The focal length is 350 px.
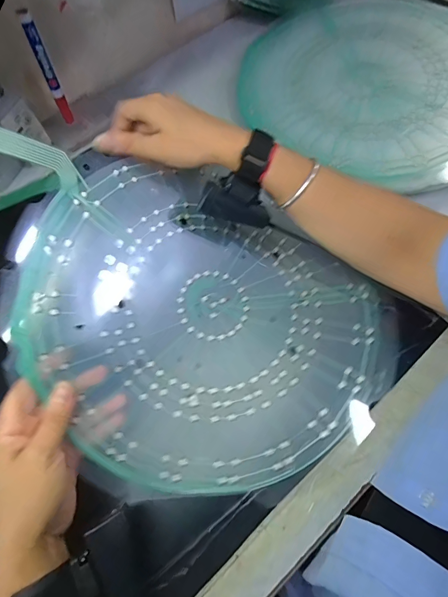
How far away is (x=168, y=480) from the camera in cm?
31.1

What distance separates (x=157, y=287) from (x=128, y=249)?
0.148 feet

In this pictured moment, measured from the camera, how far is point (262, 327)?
1.196 ft

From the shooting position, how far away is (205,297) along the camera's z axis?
36.4 cm

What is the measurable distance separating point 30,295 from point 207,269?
16.6 centimetres

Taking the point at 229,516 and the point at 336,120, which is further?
the point at 336,120

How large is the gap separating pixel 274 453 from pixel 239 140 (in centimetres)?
29.0

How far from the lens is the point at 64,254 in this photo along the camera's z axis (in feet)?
1.009

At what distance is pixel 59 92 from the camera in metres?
0.462

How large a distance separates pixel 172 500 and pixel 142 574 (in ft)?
0.175

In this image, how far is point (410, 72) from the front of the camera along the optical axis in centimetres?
46.3

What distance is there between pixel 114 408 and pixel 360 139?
0.422 meters

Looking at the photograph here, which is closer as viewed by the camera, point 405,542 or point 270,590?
point 405,542

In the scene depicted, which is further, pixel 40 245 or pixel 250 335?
pixel 250 335

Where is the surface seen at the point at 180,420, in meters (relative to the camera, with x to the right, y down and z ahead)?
(-0.040, 0.113, 0.326)

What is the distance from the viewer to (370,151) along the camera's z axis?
42.2 cm

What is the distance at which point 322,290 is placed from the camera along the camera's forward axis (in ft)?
1.239

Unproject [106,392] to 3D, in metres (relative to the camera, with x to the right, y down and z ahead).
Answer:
(-0.105, 0.084, 0.316)

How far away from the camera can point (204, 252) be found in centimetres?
37.5

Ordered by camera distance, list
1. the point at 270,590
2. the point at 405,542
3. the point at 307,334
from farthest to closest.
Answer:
the point at 307,334, the point at 270,590, the point at 405,542

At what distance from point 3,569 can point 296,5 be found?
773 millimetres

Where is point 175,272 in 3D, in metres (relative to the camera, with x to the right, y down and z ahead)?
(-0.050, -0.028, 0.358)

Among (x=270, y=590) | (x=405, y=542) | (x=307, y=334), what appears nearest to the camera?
(x=405, y=542)
